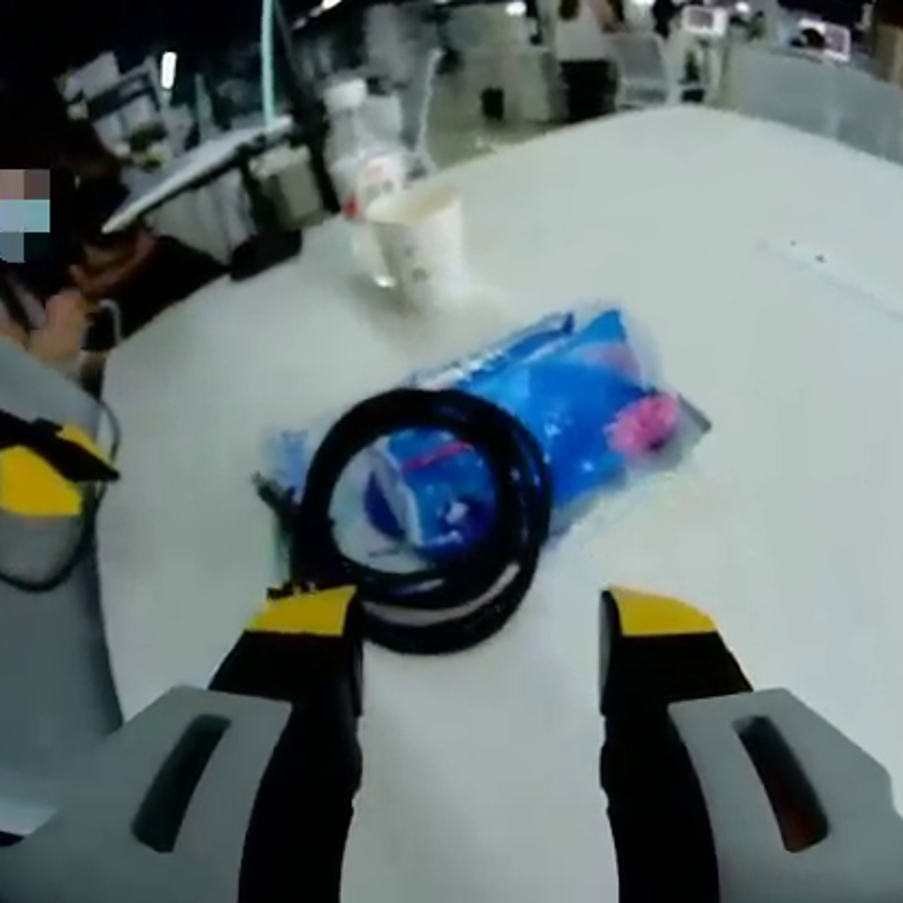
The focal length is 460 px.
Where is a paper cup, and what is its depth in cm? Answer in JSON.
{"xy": [417, 224], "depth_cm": 28.5}
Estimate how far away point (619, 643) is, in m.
0.080
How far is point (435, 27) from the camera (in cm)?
339.0
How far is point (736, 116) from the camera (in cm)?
71.9
